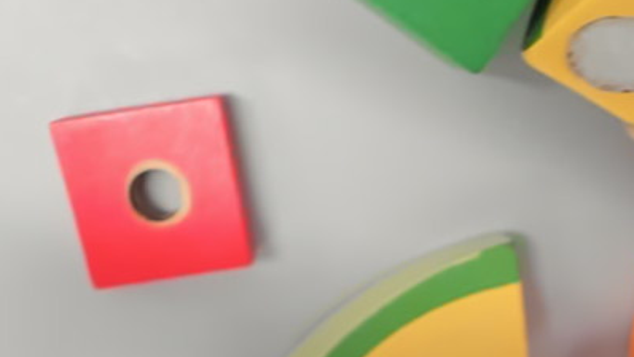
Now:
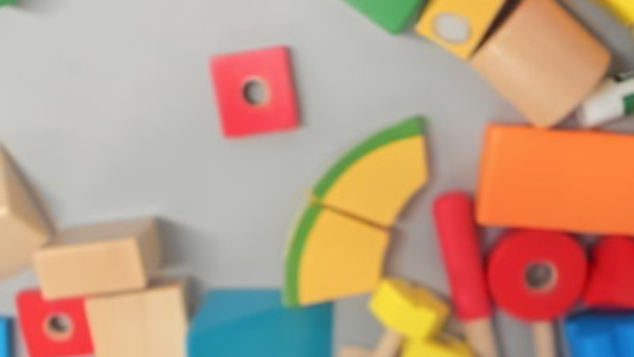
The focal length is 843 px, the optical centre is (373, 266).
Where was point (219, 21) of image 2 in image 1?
[76, 41]
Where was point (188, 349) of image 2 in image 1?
out of view
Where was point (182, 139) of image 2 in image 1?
[11, 287]
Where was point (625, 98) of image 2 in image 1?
out of view
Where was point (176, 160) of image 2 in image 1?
out of view
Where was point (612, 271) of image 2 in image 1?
out of view
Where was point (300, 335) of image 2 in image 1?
out of view
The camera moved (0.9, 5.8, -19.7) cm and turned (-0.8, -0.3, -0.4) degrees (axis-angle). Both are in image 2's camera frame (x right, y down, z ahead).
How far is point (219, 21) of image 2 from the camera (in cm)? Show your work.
Match in image 1: (76, 41)
Lens distortion: small
Without the rotation = (76, 41) rotated by (0.8, 0.3, 0.4) degrees = (81, 27)
Shift in x = 81 - 219 = -138 px
Pixels from centre = 81 - 373 = -292 px
Depth = (focal length * move right - pixels from centre * move ahead) / shift = (843 * 0.9 - (-292) * (-19.7)) / (-138) = (758.7 - 5752.4) / (-138) = -4993.7 / (-138) = 36.2 cm
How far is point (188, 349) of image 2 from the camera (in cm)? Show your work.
Match in image 1: out of view, so can't triangulate
Estimated depth: about 33.5 cm
